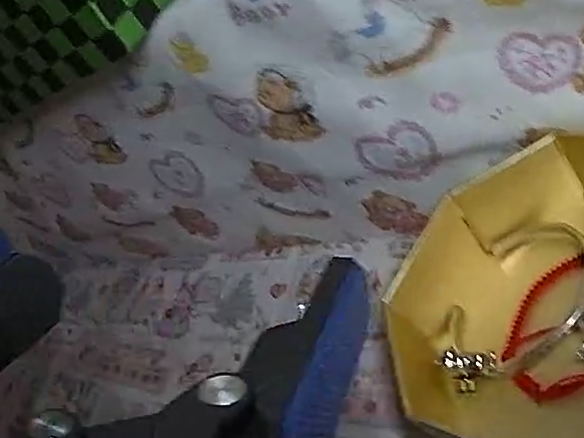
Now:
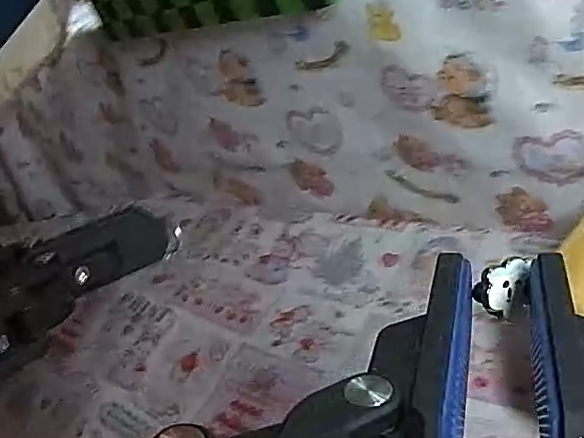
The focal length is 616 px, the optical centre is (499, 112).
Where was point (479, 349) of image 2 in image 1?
[367, 371]
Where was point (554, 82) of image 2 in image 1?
[368, 74]
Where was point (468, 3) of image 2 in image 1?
[256, 15]
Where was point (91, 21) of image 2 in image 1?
out of view
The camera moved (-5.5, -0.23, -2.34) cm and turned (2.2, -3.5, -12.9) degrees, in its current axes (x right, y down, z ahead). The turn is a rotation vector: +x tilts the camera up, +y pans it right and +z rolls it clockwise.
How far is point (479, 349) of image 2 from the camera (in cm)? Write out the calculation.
Match in image 1: (367, 371)
Lens distortion: too large to triangulate
Estimated depth: about 25.6 cm
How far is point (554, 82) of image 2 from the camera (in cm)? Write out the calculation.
Match in image 1: (368, 74)
Lens distortion: small
Without the rotation = (368, 74) rotated by (-2.2, 3.5, 12.9) degrees = (416, 74)
Parallax in x = 416 - 554 = -138 px
Pixels from centre = 416 - 499 = -83 px
Depth = (focal length * move right - pixels from centre * move ahead) / parallax = (616 * (-5.5) - (-83) * (-2.34)) / (-138) = (-3388 - 194.22) / (-138) = -3582.22 / (-138) = 26.0 cm
